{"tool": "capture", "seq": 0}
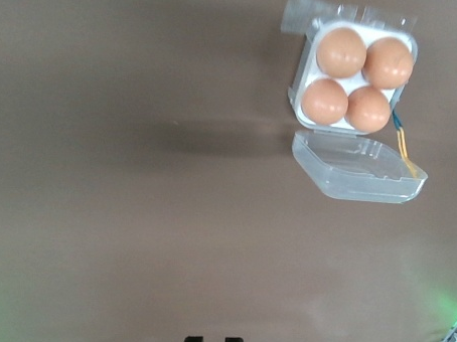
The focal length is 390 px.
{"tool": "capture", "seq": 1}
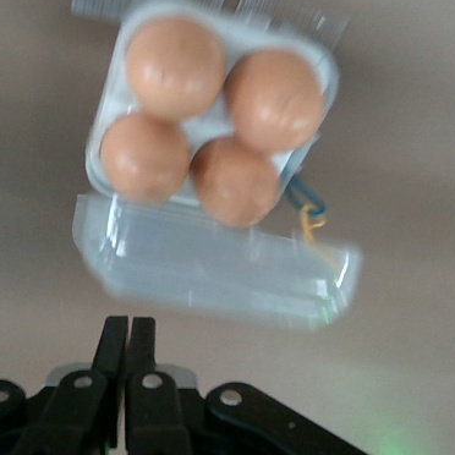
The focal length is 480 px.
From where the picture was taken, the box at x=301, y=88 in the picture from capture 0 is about 366 mm away.
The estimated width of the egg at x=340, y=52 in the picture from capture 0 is 42 mm.
